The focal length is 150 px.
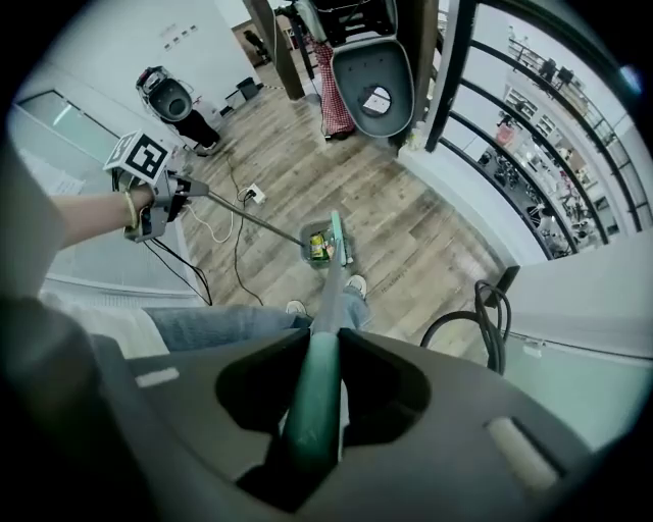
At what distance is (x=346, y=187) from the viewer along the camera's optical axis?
35.55 inches

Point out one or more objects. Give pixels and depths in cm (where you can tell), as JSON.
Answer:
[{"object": "dustpan", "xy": [323, 248], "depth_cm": 84.3}, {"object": "green broom handle", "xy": [313, 394]}]

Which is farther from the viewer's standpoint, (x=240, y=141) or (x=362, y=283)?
(x=240, y=141)

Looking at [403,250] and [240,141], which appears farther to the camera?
[240,141]

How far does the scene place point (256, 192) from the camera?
1.015m

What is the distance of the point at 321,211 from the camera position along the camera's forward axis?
2.970 ft

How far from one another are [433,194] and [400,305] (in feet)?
2.209

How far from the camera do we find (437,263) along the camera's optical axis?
27.91 inches

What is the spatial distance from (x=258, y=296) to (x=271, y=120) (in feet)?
5.617

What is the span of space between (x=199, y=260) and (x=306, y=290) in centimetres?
100.1

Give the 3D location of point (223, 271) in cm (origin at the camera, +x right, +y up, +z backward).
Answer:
(-74.5, -10.9, -99.1)

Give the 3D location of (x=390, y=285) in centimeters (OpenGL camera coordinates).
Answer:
(31.9, -14.9, -74.3)

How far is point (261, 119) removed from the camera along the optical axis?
4.289 ft

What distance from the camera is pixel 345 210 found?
0.874 meters

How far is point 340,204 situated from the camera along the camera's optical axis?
88.9 cm

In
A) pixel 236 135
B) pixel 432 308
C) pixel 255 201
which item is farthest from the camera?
pixel 236 135

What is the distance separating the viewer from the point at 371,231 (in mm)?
817

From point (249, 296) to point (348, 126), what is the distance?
52.29 inches
